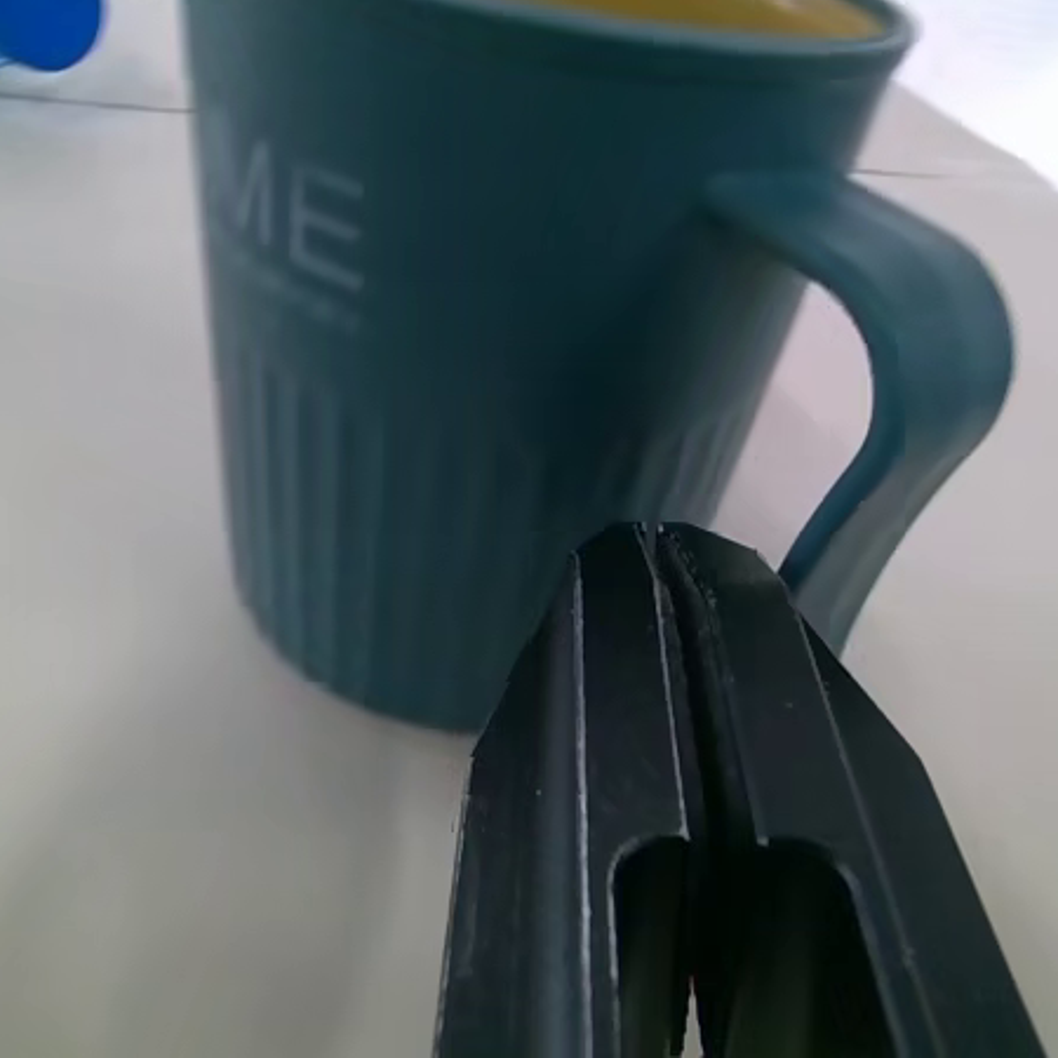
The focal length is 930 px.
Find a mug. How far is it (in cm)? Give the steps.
Location: (478, 405)
Endpoints: (213, 338), (989, 276)
Span in pixels = √((989 − 213)² + (338 − 276)²) = 778 px
Actual span ≈ 8.2 cm
Distance from the camera = focal length × actual span ÷ span in pixels = 930 × 8.2 ÷ 778 = 9.8 cm
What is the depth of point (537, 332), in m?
0.09
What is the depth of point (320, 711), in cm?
13.6
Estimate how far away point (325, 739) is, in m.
0.13
